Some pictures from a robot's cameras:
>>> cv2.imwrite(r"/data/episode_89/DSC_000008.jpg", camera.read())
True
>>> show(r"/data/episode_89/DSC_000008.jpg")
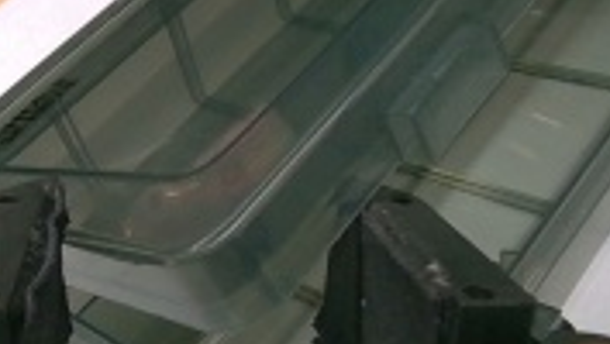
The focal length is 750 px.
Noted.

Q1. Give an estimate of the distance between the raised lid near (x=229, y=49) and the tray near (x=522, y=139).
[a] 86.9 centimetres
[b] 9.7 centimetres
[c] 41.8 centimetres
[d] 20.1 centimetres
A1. b

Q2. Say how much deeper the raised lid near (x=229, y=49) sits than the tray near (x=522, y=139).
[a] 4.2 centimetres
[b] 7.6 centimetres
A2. a

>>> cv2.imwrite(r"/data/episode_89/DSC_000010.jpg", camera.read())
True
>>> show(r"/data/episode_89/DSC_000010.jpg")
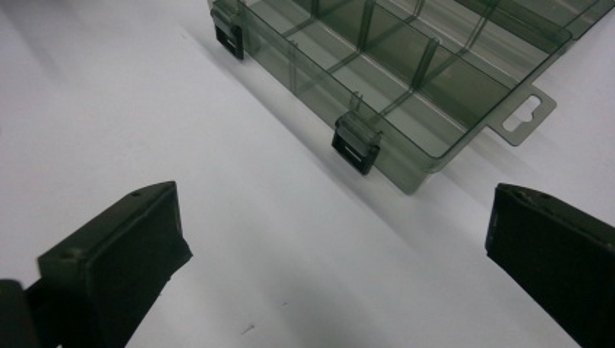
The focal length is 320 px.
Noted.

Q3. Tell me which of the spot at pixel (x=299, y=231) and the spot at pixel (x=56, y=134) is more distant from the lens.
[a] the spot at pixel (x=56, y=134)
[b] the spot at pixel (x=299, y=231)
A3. a

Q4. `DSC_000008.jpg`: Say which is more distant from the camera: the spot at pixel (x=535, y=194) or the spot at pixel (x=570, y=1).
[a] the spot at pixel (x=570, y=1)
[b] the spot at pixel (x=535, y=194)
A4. a

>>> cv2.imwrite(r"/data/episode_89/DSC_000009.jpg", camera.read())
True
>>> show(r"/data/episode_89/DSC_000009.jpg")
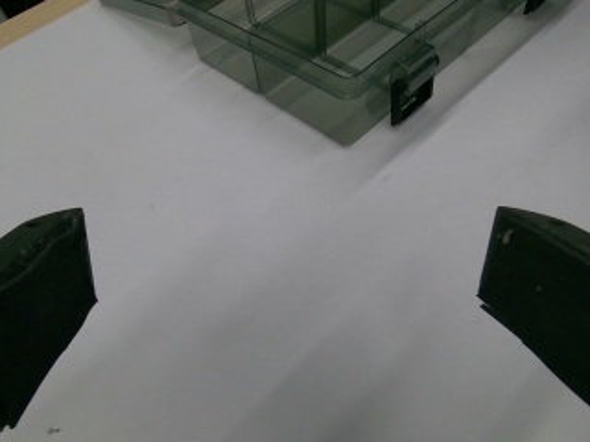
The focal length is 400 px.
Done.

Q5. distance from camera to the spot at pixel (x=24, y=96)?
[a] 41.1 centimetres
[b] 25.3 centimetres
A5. b

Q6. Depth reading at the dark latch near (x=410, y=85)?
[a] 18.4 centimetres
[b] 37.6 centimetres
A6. a

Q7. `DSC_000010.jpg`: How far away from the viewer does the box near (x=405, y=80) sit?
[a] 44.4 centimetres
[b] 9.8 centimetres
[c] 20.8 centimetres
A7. c

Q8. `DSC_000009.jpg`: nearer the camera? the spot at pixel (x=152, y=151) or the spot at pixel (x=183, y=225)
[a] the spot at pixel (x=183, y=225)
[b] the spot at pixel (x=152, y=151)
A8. a

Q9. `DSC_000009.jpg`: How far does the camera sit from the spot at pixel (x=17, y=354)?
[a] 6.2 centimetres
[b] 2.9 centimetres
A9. a

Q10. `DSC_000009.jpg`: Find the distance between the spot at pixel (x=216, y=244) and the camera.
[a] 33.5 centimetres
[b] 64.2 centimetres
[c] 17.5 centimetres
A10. c

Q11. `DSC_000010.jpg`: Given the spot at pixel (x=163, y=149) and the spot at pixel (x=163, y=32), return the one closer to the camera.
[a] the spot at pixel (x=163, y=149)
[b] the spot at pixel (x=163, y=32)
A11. a

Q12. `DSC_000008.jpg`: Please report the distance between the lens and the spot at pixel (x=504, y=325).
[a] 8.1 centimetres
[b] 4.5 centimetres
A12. a

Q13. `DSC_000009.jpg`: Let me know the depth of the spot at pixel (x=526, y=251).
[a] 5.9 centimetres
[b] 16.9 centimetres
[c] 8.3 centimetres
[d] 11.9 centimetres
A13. c

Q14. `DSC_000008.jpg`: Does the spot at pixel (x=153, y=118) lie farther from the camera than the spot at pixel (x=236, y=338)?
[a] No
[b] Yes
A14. b

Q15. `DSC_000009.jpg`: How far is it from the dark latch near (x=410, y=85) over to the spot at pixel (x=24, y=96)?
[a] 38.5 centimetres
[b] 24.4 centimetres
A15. b

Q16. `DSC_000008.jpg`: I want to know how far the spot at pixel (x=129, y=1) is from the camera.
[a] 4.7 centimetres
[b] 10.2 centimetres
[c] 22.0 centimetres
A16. c

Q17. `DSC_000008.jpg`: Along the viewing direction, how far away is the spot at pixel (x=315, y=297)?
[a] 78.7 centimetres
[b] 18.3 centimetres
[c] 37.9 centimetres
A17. b

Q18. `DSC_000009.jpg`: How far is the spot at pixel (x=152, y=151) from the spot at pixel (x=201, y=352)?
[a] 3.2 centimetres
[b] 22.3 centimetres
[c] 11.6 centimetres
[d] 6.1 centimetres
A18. c

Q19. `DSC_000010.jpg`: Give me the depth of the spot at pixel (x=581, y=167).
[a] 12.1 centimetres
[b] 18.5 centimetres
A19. b

